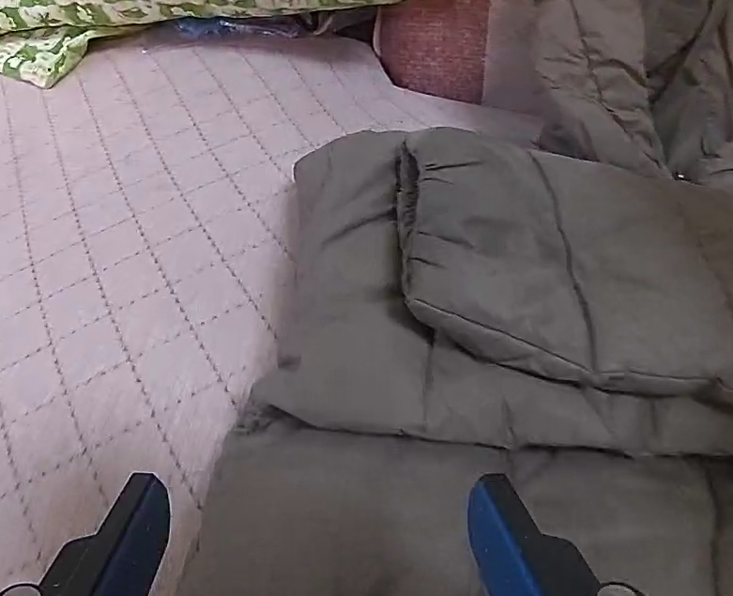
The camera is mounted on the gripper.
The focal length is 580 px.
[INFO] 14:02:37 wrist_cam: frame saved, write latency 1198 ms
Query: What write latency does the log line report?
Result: 1198 ms
Query: What's the range from the camera to pixel (59, 391)? Round it.
Result: 9 inches.
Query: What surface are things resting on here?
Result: A pale pinkish quilted cover
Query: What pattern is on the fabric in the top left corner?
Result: It has a green and white leafy-looking print.
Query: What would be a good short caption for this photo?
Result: A gripper reaches toward a partly folded grey-green padded garment.
